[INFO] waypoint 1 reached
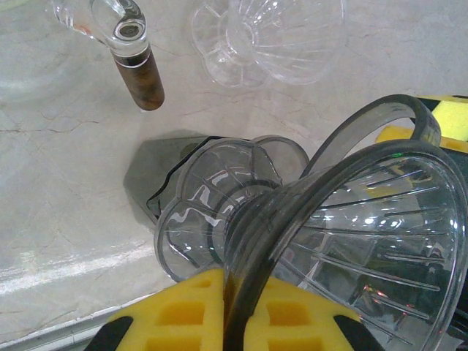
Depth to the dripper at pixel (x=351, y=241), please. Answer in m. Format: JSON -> {"answer_m": 0.140}
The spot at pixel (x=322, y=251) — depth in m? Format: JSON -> {"answer_m": 0.143}
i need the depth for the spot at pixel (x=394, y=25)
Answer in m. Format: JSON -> {"answer_m": 0.379}
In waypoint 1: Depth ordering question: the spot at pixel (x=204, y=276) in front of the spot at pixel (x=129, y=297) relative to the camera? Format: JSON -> {"answer": true}
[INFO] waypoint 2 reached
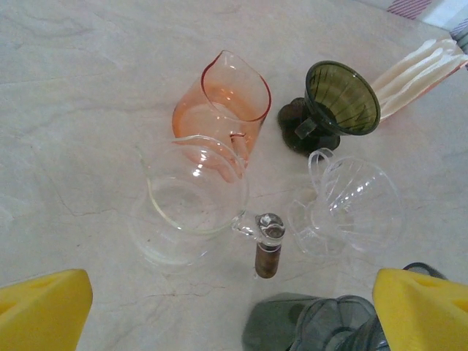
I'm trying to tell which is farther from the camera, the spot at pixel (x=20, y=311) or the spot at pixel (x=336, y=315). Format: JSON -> {"answer": "spot at pixel (x=336, y=315)"}
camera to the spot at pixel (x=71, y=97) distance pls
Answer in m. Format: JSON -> {"answer_m": 0.312}
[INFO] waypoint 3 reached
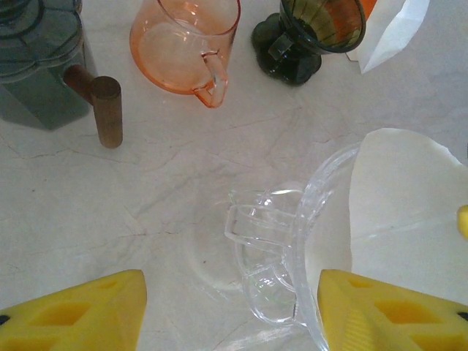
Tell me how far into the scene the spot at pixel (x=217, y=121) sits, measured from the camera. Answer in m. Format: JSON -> {"answer_m": 0.313}
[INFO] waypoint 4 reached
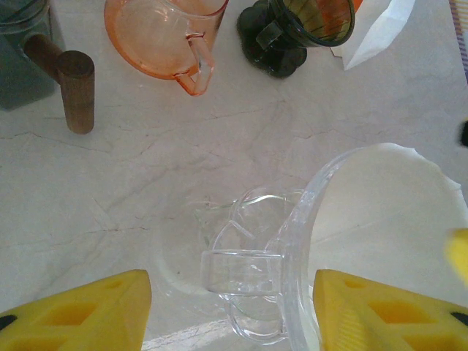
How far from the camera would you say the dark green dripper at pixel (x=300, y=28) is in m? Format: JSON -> {"answer_m": 0.263}
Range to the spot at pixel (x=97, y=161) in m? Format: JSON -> {"answer_m": 0.243}
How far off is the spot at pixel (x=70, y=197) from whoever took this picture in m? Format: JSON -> {"answer_m": 0.230}
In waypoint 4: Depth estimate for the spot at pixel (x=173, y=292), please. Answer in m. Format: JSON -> {"answer_m": 0.253}
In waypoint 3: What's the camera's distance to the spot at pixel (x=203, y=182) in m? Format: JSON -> {"answer_m": 0.293}
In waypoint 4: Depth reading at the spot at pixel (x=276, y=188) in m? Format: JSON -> {"answer_m": 0.321}
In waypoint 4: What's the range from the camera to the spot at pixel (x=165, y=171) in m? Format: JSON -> {"answer_m": 0.268}
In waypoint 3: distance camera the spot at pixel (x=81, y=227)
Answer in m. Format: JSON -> {"answer_m": 0.246}
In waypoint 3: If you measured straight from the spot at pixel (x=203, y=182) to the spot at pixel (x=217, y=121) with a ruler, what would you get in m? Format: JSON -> {"answer_m": 0.070}
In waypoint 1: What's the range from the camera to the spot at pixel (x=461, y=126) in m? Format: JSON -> {"answer_m": 0.230}
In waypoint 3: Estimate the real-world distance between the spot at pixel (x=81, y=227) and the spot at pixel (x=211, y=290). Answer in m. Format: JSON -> {"answer_m": 0.131}
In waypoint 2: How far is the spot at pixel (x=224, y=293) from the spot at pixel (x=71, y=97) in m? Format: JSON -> {"answer_m": 0.265}
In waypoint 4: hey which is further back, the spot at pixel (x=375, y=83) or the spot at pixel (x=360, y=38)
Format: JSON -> {"answer": "spot at pixel (x=375, y=83)"}
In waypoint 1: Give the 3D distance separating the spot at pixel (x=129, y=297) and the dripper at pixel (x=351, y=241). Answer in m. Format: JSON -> {"answer_m": 0.194}
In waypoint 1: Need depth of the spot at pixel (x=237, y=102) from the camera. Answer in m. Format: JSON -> {"answer_m": 0.276}
